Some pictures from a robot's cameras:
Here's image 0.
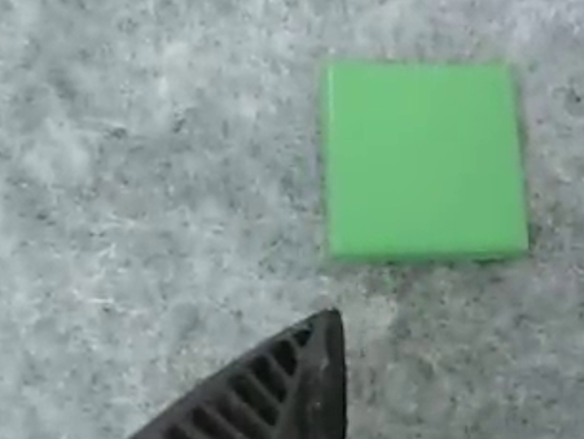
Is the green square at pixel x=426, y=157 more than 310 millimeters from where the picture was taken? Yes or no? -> No.
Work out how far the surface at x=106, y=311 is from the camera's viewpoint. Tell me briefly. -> Its depth is about 155 millimeters.
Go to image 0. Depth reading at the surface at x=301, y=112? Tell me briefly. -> 166 millimeters from the camera.
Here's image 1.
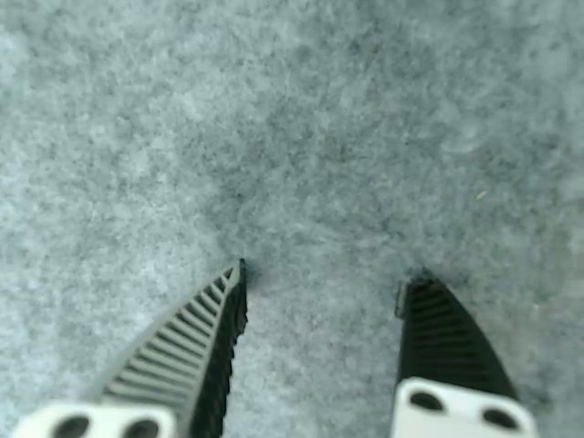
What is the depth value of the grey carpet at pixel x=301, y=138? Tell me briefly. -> It's roughly 106 millimeters from the lens.
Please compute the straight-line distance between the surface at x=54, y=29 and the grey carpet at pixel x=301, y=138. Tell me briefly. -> roughly 63 millimeters
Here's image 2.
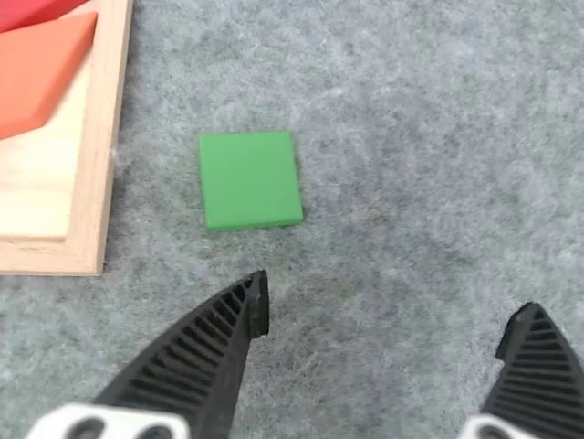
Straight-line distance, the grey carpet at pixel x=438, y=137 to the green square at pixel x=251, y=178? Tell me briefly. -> Straight line: 89 millimeters.
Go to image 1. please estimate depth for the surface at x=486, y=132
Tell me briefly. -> It's about 107 millimeters away.
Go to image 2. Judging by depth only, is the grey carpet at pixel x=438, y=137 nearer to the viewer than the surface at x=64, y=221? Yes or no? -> No.
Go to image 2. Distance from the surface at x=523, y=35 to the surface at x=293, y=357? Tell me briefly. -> Roughly 191 millimeters in a straight line.
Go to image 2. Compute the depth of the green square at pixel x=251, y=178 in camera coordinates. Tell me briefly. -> That's 155 millimeters.
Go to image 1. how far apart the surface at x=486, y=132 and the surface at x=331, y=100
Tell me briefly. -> That's roughly 41 millimeters.
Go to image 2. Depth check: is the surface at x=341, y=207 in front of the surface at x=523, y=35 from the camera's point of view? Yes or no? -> Yes.
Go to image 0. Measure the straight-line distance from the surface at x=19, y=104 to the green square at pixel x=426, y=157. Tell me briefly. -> About 73 millimeters apart.
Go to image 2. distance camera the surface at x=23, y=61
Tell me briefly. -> The depth is 147 millimeters.
